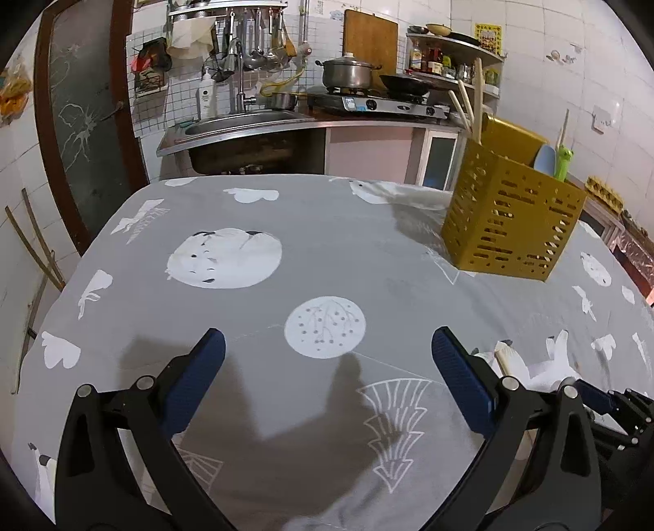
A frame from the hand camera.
distance camera to the spot at pixel (245, 116): 965mm
distance camera to the spot at pixel (279, 329): 183mm
distance camera to the spot at pixel (343, 127): 926mm
distance camera to the spot at pixel (266, 468): 105mm
distance camera to the spot at pixel (443, 414): 134mm
distance camera to the spot at pixel (229, 242): 254mm
the spot at pixel (466, 157) depth value: 232mm
